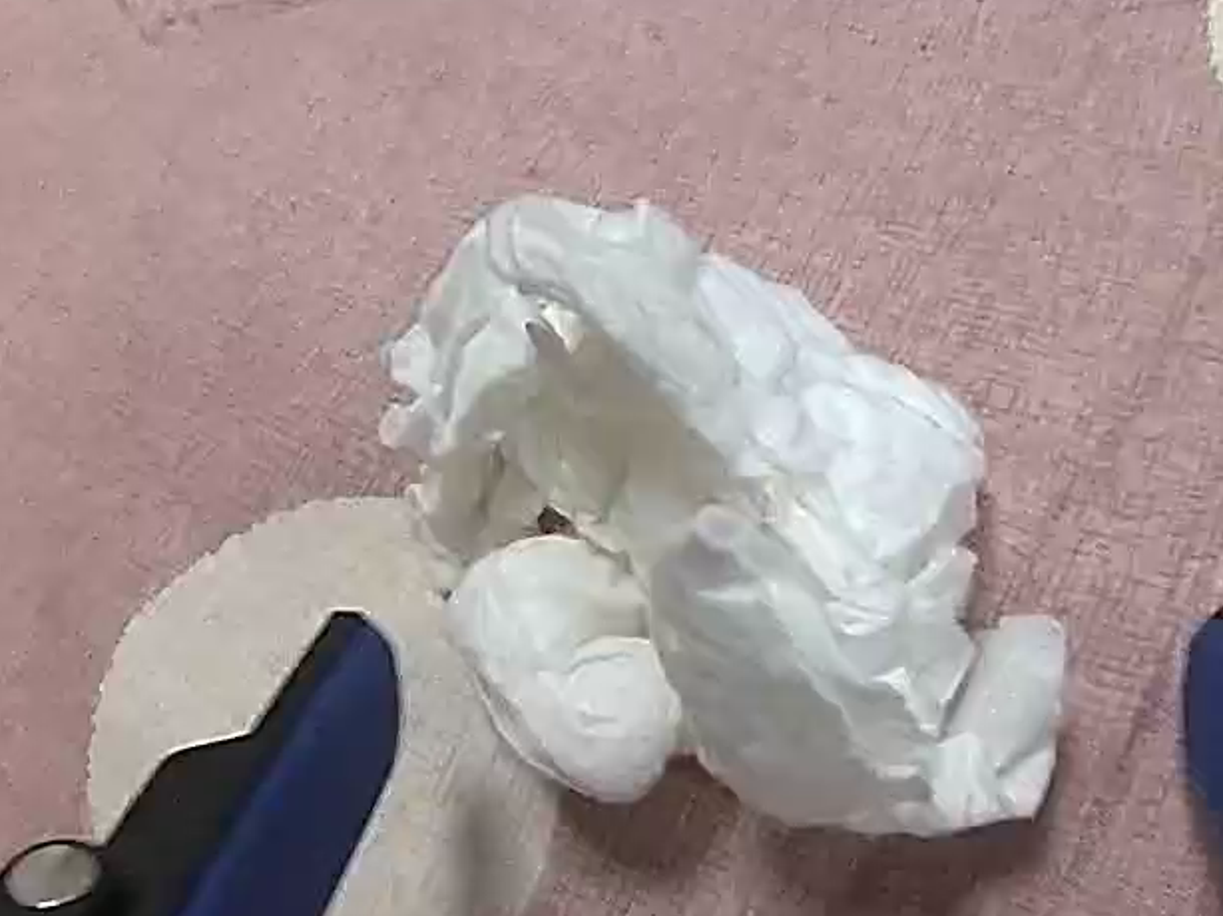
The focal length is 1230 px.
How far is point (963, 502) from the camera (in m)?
0.118
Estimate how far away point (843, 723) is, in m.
0.103
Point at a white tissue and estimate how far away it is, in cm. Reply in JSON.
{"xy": [753, 586], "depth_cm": 10.0}
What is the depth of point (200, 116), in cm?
21.5
